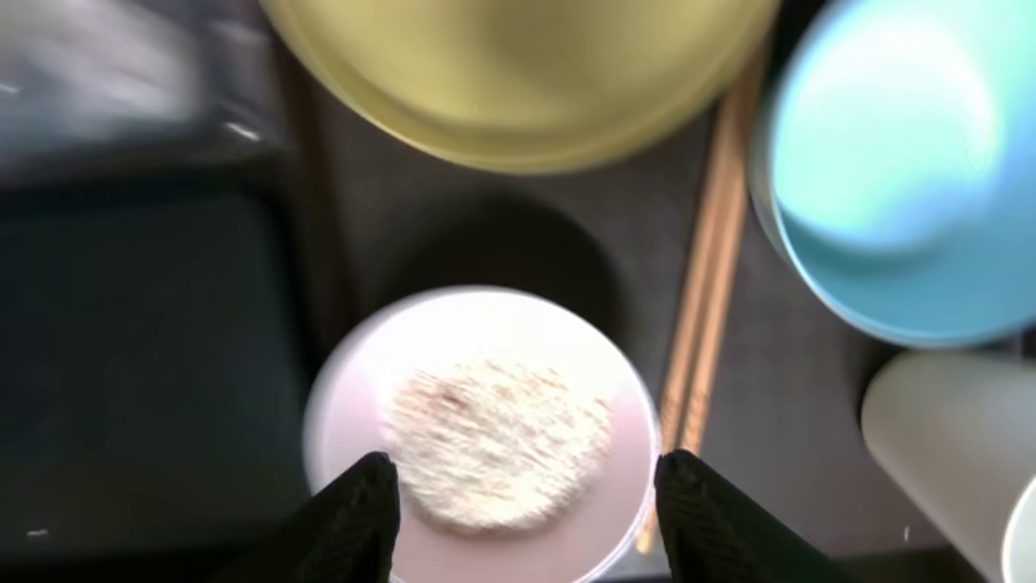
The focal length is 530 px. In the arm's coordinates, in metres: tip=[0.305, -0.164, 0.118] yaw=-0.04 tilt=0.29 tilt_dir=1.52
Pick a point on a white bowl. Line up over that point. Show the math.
White bowl: at (455, 318)
Where the gripper would land: (519, 331)
Gap right in the image: about -0.024 m
Gap up in the image: about 0.005 m
Image right, in the arm's axes = (cos(yaw), sin(yaw)) = (cos(-0.04), sin(-0.04)) = (0.999, -0.040)
Image up, in the arm's axes = (-sin(yaw), cos(yaw)) = (0.040, 0.999)
Move = gap right * image right + gap up * image up = -0.024 * (0.999, -0.040) + 0.005 * (0.040, 0.999) = (-0.024, 0.006) m
Target = tip + move = (0.305, -0.164) + (-0.024, 0.006) = (0.281, -0.158) m
Distance to move = sqrt((-0.024)^2 + 0.006^2) = 0.025 m
Already lined up (within 0.02 m)? 0.025 >= 0.02, so no
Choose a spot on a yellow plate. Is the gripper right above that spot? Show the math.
Yellow plate: at (523, 86)
Where the gripper would land: (519, 331)
Gap right in the image: about 0.001 m
Gap up in the image: about 0.092 m
Image right, in the arm's axes = (cos(yaw), sin(yaw)) = (cos(-0.04), sin(-0.04)) = (0.999, -0.040)
Image up, in the arm's axes = (-sin(yaw), cos(yaw)) = (0.040, 0.999)
Move = gap right * image right + gap up * image up = 0.001 * (0.999, -0.040) + 0.092 * (0.040, 0.999) = (0.005, 0.092) m
Target = tip + move = (0.305, -0.164) + (0.005, 0.092) = (0.310, -0.072) m
Distance to move = sqrt(0.005^2 + 0.092^2) = 0.092 m
Lined up (within 0.02 m)? 0.092 >= 0.02, so no
